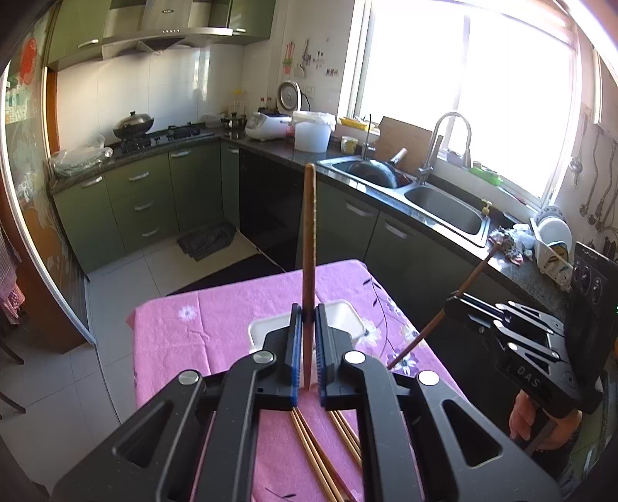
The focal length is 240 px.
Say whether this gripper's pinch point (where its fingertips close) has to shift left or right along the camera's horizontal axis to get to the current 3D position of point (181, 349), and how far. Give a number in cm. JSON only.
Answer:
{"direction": "left", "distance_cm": 24.1}

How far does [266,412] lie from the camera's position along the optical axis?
32.4 centimetres

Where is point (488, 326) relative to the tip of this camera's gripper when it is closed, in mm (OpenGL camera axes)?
(137, -20, -2)

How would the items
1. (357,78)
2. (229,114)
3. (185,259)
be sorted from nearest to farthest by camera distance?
(357,78), (185,259), (229,114)

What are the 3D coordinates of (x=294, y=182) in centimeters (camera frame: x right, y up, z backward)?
(-6.1, 35.0, -113.8)

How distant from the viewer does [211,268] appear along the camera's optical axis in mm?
1585

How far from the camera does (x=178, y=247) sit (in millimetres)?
1698

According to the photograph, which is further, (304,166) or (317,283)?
(304,166)

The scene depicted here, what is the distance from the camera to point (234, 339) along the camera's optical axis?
43.0cm

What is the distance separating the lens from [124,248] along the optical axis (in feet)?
4.52

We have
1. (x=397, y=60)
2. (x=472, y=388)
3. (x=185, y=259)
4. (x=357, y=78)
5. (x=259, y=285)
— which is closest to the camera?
(x=259, y=285)

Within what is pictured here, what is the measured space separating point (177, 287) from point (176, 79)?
171.3 cm

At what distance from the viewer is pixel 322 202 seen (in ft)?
3.46

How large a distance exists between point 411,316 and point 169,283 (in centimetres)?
145.6

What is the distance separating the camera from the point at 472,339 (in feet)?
2.35

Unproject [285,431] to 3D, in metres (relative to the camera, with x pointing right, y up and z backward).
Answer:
(-0.034, -0.285, -0.302)

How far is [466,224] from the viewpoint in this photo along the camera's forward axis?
0.95m

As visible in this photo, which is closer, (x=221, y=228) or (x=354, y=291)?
(x=354, y=291)

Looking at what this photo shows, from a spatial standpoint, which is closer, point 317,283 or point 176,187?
point 317,283

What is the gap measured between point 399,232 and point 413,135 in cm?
70.9

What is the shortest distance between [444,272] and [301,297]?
534 millimetres

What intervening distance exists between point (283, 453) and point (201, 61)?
246.6cm

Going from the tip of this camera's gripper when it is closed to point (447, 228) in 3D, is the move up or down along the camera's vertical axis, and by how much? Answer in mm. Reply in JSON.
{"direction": "up", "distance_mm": 123}

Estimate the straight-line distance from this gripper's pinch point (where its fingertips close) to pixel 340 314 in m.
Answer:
0.21

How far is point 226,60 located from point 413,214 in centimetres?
213.4

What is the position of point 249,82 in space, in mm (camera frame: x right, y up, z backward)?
(-516, 1559, -1708)

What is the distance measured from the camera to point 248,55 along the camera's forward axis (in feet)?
5.18
